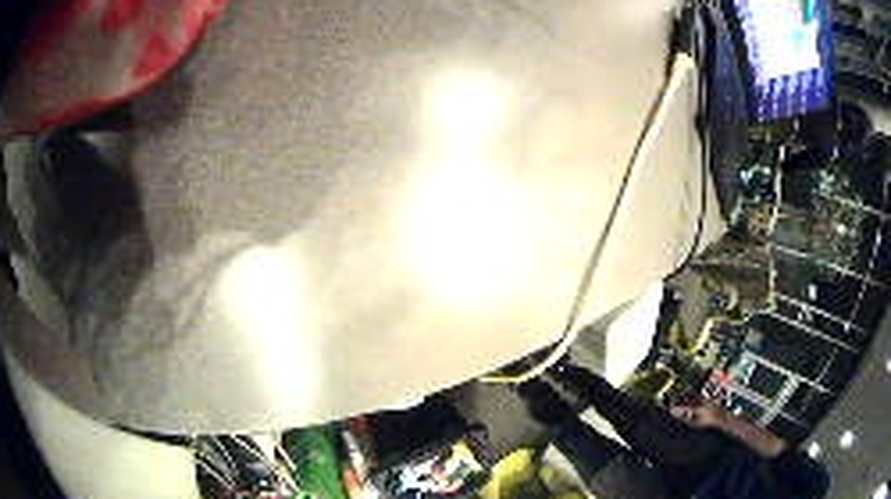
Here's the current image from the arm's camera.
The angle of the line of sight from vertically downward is 31°.
